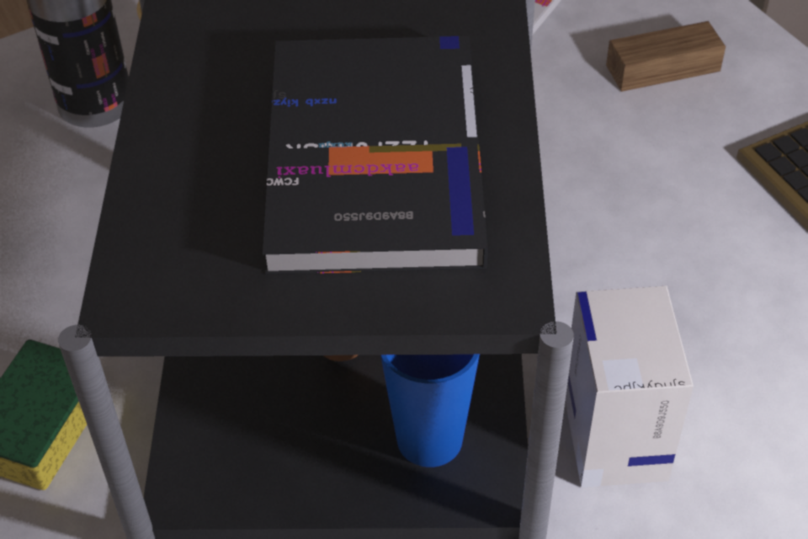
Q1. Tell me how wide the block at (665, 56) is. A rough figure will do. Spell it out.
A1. Forty-seven millimetres

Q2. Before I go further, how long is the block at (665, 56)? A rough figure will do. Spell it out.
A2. One hundred five millimetres

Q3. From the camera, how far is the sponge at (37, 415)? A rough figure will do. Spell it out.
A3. Nine hundred thirty-six millimetres

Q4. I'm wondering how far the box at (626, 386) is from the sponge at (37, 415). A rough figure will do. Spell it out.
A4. Four hundred thirteen millimetres

